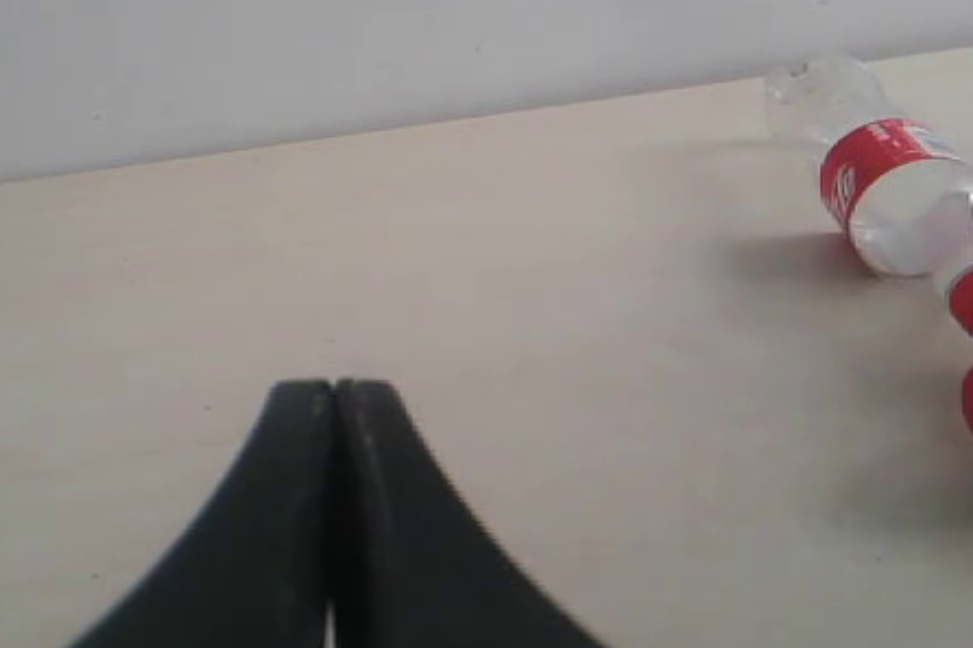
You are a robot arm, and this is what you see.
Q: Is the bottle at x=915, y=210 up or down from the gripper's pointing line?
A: down
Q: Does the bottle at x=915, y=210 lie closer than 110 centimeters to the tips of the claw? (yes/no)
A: yes
